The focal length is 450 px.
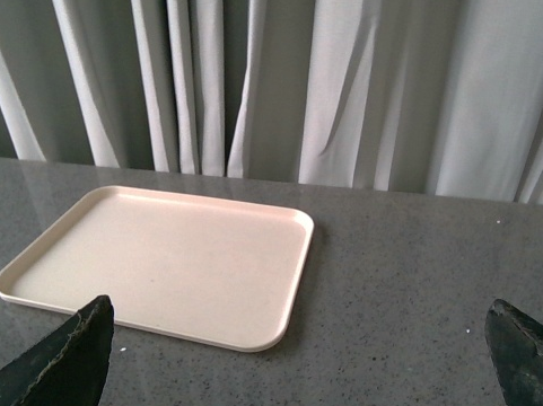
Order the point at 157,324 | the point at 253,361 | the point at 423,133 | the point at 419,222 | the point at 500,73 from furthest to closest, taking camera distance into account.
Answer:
the point at 423,133, the point at 419,222, the point at 500,73, the point at 157,324, the point at 253,361

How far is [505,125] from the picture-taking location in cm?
53.7

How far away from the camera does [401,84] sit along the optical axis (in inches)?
21.53

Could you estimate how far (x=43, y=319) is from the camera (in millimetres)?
417

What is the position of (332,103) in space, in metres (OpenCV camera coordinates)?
(0.075, -0.123, 0.558)

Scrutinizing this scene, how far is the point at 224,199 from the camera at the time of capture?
1.917 feet

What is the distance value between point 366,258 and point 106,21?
0.453 metres

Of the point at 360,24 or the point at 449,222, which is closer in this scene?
the point at 360,24

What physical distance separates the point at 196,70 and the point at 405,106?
27.0 centimetres

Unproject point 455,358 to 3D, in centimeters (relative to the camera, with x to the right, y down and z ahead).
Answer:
(15.7, 13.3, 38.3)

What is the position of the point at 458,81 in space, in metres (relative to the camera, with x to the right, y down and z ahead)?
(0.223, -0.145, 0.540)

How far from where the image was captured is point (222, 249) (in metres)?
0.511

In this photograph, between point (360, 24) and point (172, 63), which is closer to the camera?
point (360, 24)

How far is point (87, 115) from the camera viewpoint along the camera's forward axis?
25.47 inches

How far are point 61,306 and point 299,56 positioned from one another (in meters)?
0.401

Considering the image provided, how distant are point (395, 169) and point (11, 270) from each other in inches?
18.97

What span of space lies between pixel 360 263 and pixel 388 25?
10.45 inches

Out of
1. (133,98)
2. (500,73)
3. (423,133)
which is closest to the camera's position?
(500,73)

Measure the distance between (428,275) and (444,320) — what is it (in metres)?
0.065

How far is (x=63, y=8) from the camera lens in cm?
55.6

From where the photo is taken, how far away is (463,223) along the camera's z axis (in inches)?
22.13

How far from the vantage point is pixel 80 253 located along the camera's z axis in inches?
19.88

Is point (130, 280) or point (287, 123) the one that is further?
point (287, 123)
